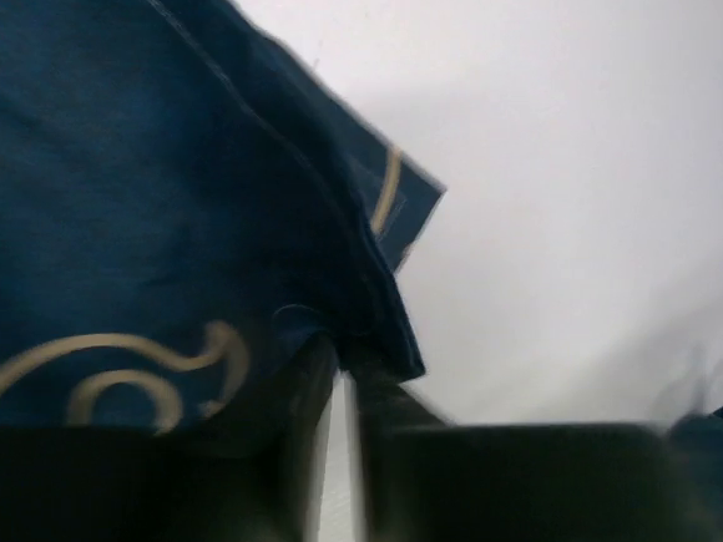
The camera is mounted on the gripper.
Comparing the spot at pixel (162, 345) with the spot at pixel (466, 219), the object at greater depth is the spot at pixel (466, 219).
The scene depth at the spot at pixel (577, 33) is 26.6 cm.
Measured in 3D, the distance from the spot at pixel (466, 219) to the spot at pixel (287, 502) is 17.6 cm.
The straight-line distance between the spot at pixel (180, 379) and the spot at pixel (577, 33) is 26.3 cm.
